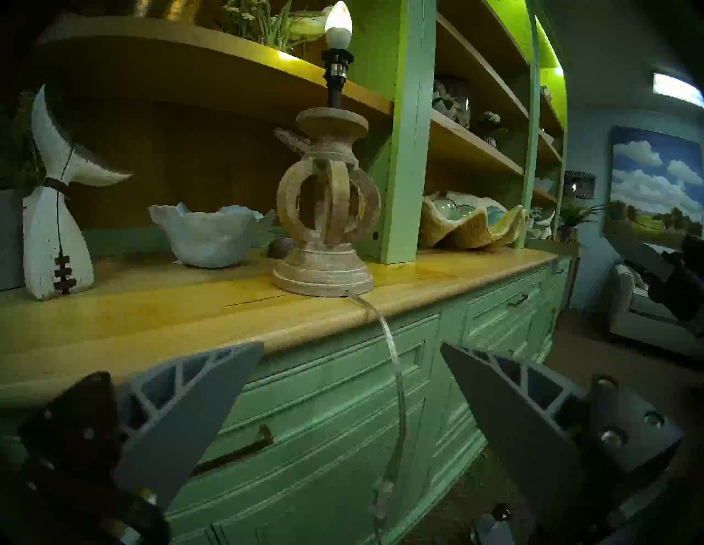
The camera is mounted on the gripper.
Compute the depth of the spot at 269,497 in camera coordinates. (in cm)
About 28.6 cm.
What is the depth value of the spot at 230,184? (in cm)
About 56.6 cm.
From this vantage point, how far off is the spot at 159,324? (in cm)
About 21.2 cm.
